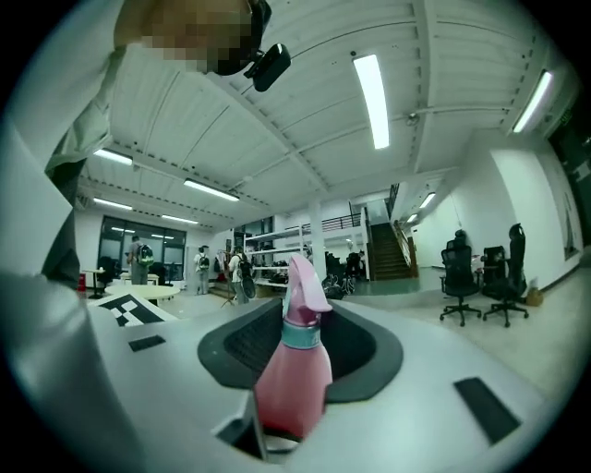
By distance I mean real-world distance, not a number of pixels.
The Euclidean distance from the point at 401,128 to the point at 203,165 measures 3.30 m.
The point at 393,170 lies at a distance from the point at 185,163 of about 4.04 m.
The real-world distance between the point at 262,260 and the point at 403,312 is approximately 3.53 m.
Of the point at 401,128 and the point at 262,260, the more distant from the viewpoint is the point at 262,260.
